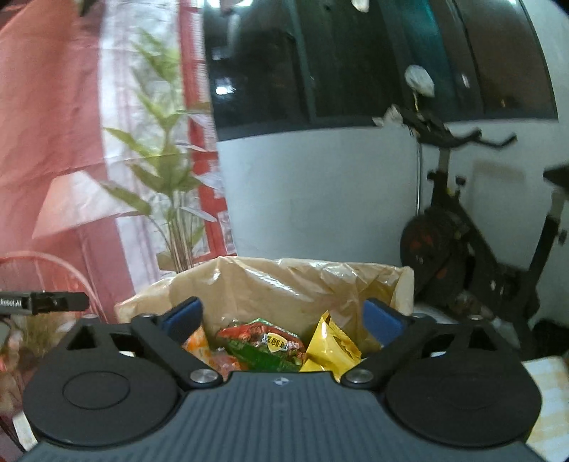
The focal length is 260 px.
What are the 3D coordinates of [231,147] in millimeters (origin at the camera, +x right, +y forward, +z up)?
(-215, 1091, 377)

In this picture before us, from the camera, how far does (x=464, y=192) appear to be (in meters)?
1.15

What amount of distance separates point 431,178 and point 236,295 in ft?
3.53

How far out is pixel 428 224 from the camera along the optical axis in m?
1.14

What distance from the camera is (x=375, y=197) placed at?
1.37 m

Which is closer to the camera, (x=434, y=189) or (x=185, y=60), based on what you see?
(x=185, y=60)

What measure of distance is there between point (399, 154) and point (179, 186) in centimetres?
122.1

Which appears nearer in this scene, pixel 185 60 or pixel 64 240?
pixel 64 240

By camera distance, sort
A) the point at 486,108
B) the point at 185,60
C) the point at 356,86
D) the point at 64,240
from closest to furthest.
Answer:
the point at 64,240, the point at 185,60, the point at 486,108, the point at 356,86

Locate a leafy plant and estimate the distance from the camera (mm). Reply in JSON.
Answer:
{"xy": [171, 184], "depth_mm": 686}

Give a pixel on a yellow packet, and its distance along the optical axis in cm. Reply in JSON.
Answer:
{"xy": [330, 347], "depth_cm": 23.4}

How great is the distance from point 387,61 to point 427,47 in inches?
12.60

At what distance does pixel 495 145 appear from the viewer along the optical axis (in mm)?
855

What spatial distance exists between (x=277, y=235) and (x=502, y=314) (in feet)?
3.56

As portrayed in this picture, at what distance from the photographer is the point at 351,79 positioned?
1.35 meters

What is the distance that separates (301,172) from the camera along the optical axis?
1223mm

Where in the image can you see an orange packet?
[200, 345]

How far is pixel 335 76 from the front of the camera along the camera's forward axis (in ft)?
4.35

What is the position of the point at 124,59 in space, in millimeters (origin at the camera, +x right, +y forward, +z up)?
(-423, 503, 471)

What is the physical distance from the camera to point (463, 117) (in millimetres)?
1139
